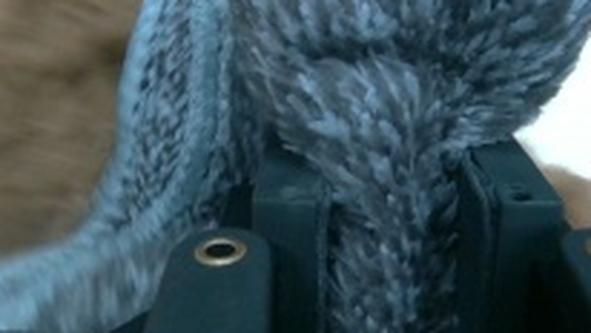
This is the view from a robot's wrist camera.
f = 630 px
- Guess how far the point at 494,116 is from the lens. No need to be exact.
- 0.09 m
- Guess how far the point at 236,150 is from the lens. No need to be exact.
- 0.10 m
- Guess how far the point at 205,81 is from the lens. No need to be exact.
- 0.10 m
- Guess how far the point at 216,245 is from the lens. No need to be exact.
- 0.08 m
